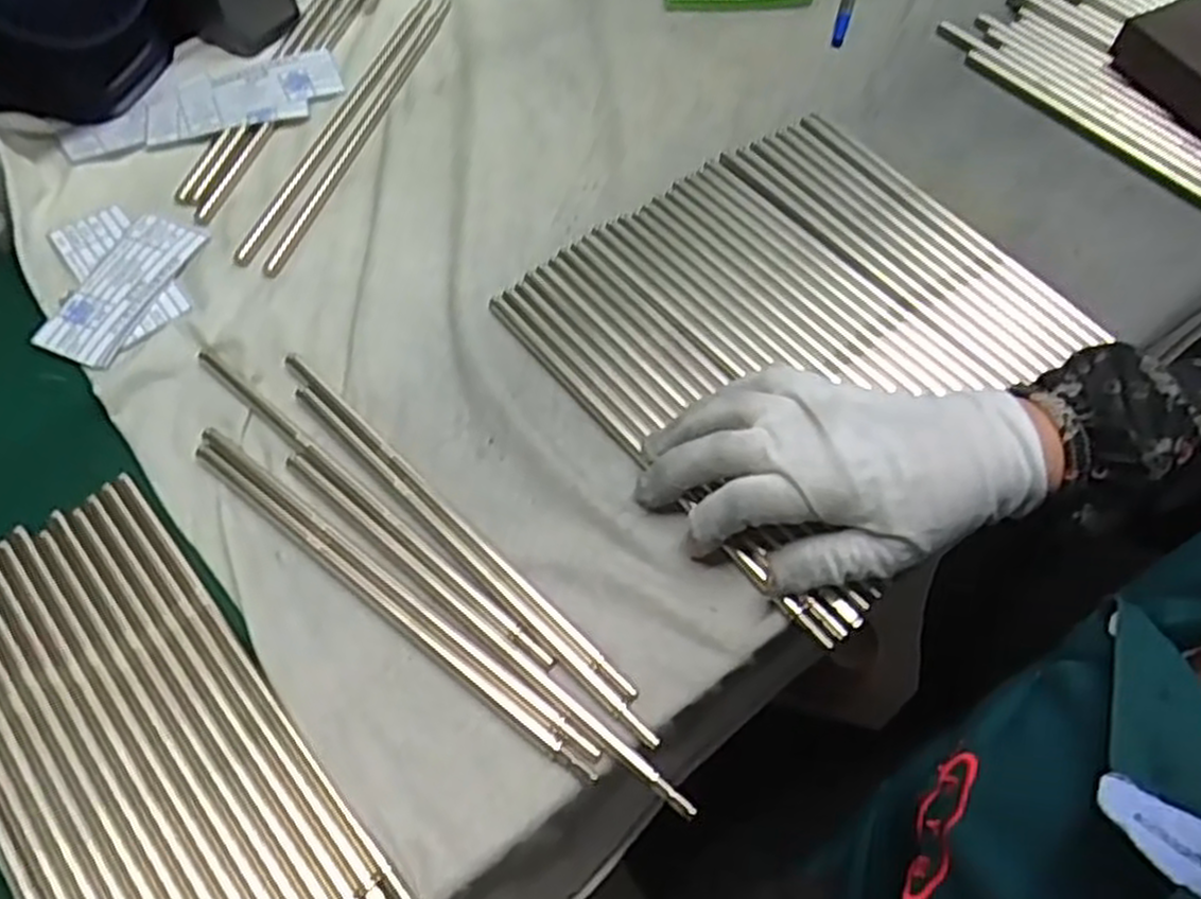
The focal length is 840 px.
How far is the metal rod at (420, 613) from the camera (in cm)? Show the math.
Edge pixels: (201, 439), (599, 770)
True span ≈ 22.3 cm
Apparent span = √((599 - 201)² + (770 - 439)²) = 518 px
Depth = focal length · true span / apparent span = 840 · 22.3 / 518 = 36.2 cm
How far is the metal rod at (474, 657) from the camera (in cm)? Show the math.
Edge pixels: (307, 447), (679, 814)
True span ≈ 22.2 cm
Apparent span = √((679 - 307)² + (814 - 447)²) = 523 px
Depth = focal length · true span / apparent span = 840 · 22.2 / 523 = 35.7 cm
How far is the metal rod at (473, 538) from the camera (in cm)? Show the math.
Edge pixels: (285, 361), (631, 700)
True span ≈ 22.0 cm
Apparent span = √((631 - 285)² + (700 - 361)²) = 484 px
Depth = focal length · true span / apparent span = 840 · 22.0 / 484 = 38.2 cm
